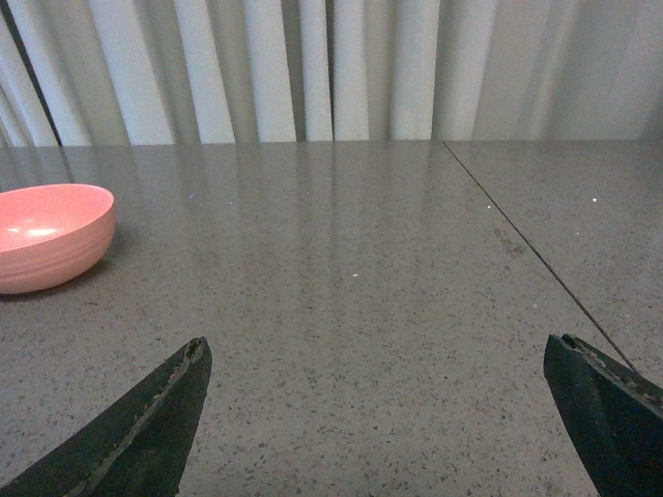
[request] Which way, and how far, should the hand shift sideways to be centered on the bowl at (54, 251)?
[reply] 21.5cm to the left, more or less.
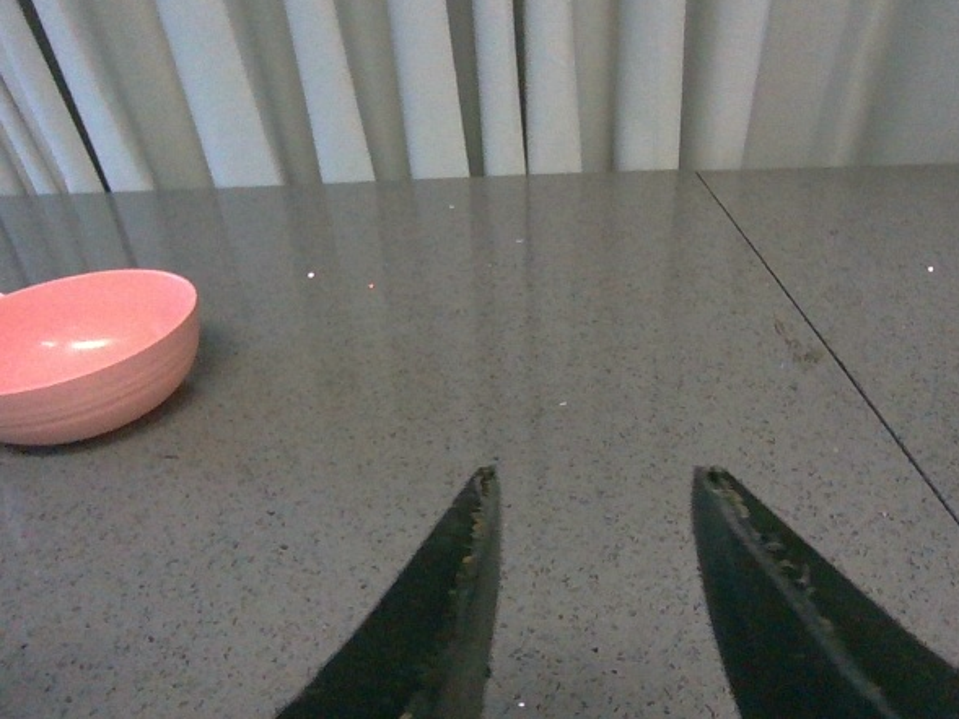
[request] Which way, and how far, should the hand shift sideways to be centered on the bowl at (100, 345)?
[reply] 27.7cm to the left, more or less.
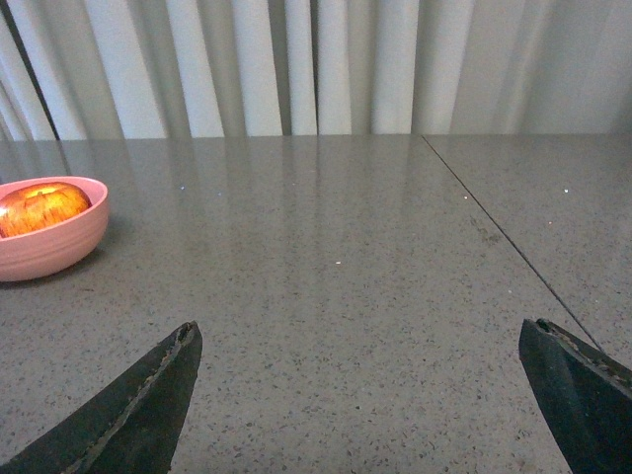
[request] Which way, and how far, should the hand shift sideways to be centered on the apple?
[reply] 24.5cm to the left, more or less.
